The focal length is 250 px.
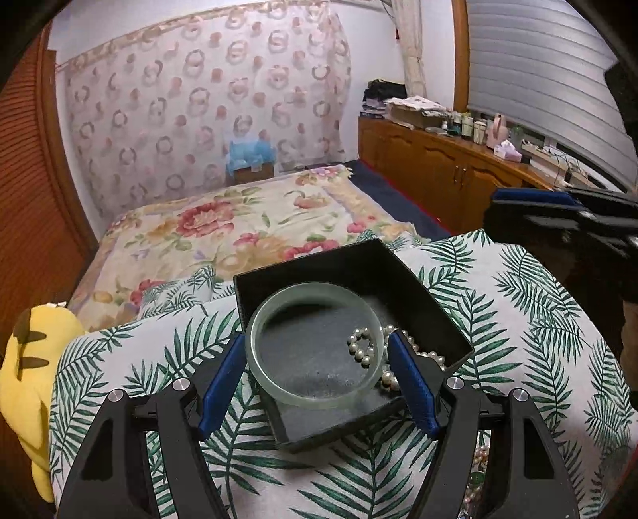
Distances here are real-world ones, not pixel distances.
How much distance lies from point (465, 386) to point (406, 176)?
1805 millimetres

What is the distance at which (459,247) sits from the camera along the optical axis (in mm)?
284

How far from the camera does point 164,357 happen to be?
0.185 metres

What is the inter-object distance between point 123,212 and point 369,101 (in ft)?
7.464

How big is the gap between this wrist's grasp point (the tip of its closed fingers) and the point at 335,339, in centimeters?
7.3

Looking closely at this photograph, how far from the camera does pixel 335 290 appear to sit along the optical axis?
133 mm

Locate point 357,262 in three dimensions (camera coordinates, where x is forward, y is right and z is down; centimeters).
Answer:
(21.3, 3.4, -0.8)

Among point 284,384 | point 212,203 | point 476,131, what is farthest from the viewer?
point 476,131

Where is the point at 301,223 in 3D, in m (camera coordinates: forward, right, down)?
(0.883, -0.063, -0.176)

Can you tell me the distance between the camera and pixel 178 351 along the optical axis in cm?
19.0

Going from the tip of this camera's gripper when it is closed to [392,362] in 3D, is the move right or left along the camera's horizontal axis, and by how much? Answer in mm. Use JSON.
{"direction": "right", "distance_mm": 35}

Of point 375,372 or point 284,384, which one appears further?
point 284,384

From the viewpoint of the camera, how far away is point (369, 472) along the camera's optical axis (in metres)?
0.120

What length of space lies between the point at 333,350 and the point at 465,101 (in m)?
2.022

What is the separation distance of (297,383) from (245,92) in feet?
6.479

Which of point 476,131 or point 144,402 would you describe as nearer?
point 144,402

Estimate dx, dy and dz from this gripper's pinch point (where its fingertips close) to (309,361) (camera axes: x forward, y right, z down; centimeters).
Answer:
(5.3, -0.7, 3.6)

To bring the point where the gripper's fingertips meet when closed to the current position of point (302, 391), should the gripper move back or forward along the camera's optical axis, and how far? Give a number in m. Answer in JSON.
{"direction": "forward", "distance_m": 0.034}

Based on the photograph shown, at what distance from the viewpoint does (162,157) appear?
4.742 ft

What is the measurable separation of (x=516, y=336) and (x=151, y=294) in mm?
809

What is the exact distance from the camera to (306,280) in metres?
0.203

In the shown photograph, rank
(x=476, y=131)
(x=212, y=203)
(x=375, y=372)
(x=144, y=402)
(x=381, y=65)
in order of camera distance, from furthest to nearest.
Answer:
(x=381, y=65) > (x=476, y=131) > (x=212, y=203) > (x=375, y=372) > (x=144, y=402)

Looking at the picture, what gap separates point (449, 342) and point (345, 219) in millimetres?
781

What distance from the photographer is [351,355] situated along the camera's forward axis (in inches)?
7.31

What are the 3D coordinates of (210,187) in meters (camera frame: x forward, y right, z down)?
(1.768, -0.874, -0.679)

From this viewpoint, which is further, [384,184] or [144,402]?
[384,184]

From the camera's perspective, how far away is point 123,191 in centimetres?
142.0
